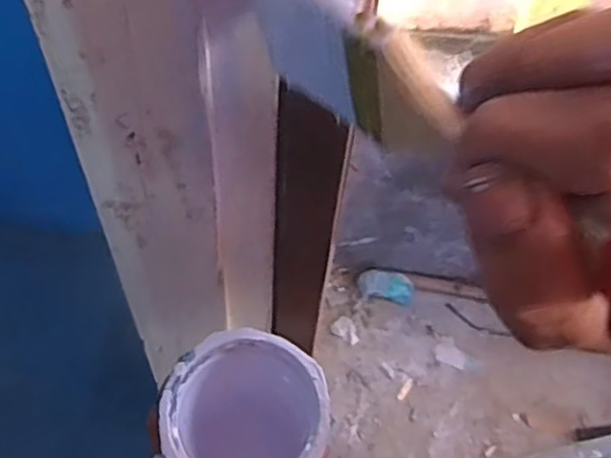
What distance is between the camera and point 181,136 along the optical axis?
0.318 m

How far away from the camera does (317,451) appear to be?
0.366m

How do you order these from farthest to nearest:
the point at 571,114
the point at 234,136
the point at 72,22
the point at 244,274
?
the point at 244,274 → the point at 234,136 → the point at 72,22 → the point at 571,114

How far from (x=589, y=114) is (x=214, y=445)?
366mm

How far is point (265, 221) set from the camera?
388 mm

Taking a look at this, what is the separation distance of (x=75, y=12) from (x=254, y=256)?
191 millimetres

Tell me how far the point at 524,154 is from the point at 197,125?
0.186 metres

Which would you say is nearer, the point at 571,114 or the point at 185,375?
the point at 571,114

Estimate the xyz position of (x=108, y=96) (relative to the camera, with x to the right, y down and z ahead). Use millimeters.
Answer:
(-88, -59, 303)

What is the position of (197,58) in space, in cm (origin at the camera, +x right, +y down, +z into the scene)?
(-4.4, -6.9, 28.0)

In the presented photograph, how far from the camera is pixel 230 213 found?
0.379 metres

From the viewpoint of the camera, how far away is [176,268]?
0.425 metres

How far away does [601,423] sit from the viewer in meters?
1.622

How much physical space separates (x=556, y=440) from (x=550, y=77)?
1.611 meters

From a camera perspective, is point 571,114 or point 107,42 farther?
point 107,42

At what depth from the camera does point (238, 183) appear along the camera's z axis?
0.358m

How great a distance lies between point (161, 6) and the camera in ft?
0.849

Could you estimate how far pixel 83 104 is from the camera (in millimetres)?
309

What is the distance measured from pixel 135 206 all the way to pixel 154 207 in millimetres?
11

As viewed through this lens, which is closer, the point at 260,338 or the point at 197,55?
the point at 197,55

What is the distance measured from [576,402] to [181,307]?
54.74 inches

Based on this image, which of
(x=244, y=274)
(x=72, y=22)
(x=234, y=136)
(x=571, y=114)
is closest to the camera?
(x=571, y=114)

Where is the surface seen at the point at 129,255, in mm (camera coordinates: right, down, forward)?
(-110, 16, 419)
